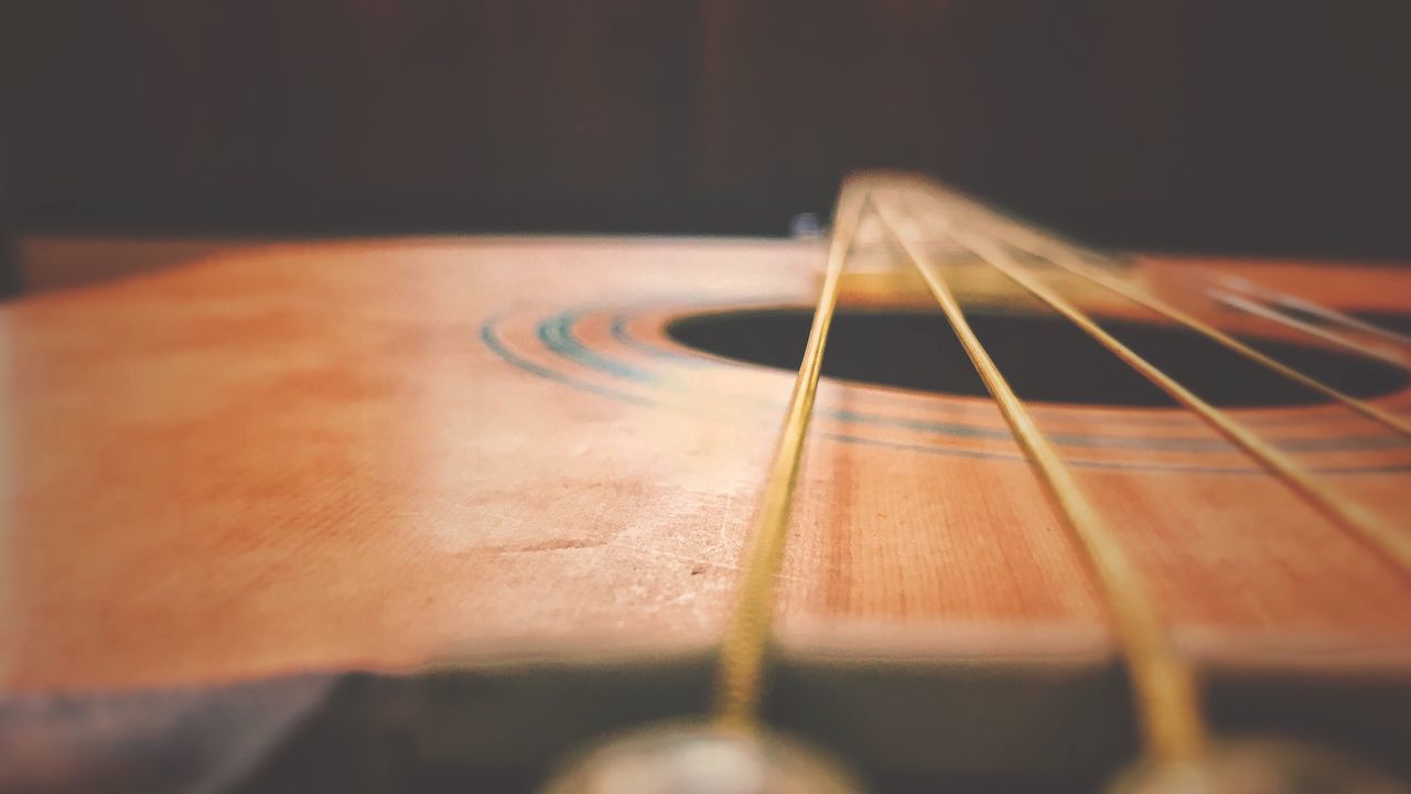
distance from camera to the bronze guitar string at 1092,534: 19 centimeters
depth of point 174,656: 19 centimeters
depth to point 125,657: 19 centimeters
point 174,656 distance from the bronze guitar string at 1092,534: 14 centimeters
point 24,654 distance to camera: 19 centimeters
viewer distance to point 175,644: 19 centimeters
